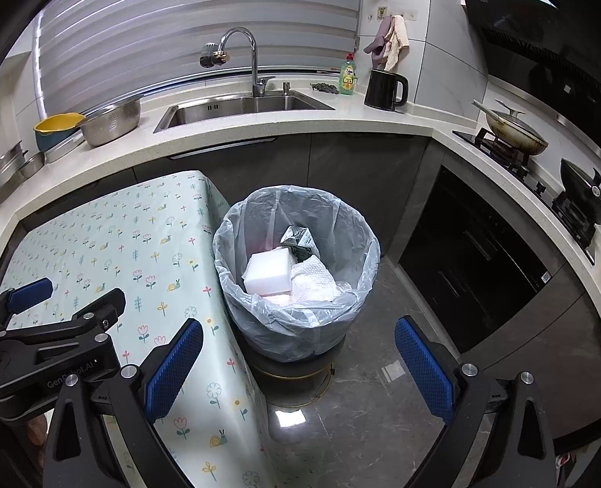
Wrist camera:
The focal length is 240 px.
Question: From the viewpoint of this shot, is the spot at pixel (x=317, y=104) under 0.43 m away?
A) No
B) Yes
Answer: A

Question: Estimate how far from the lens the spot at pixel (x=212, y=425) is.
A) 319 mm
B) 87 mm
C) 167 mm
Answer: C

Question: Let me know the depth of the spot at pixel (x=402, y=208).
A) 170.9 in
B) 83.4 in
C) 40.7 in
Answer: C

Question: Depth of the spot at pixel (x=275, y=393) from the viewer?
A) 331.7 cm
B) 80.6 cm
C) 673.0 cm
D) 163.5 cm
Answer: B

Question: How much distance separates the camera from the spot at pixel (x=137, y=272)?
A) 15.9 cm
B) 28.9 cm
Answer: B

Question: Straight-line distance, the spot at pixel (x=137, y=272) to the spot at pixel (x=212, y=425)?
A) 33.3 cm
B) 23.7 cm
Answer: B

